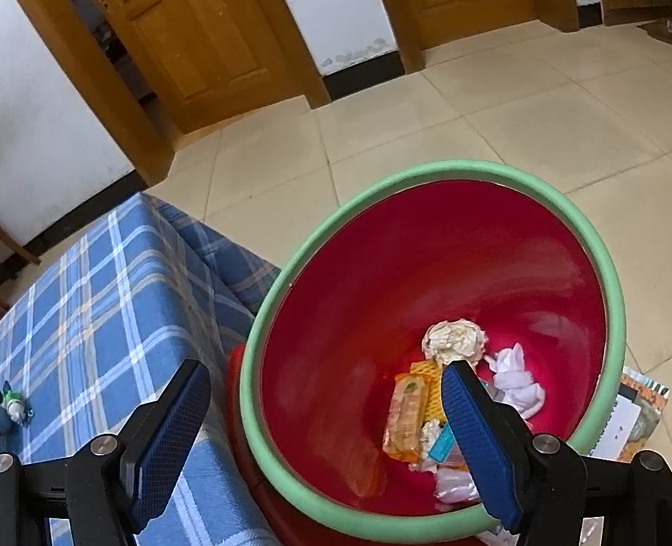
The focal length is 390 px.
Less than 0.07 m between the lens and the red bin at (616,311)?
no

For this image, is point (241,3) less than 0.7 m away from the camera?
no

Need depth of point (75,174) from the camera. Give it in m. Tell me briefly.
Roughly 1.629 m from the viewpoint.

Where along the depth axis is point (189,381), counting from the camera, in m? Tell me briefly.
Maybe 0.100 m.

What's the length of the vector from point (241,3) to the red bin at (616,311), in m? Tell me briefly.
1.798 m

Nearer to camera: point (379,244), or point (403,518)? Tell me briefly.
It's point (403,518).

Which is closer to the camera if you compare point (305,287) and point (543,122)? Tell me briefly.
Point (305,287) is closest.

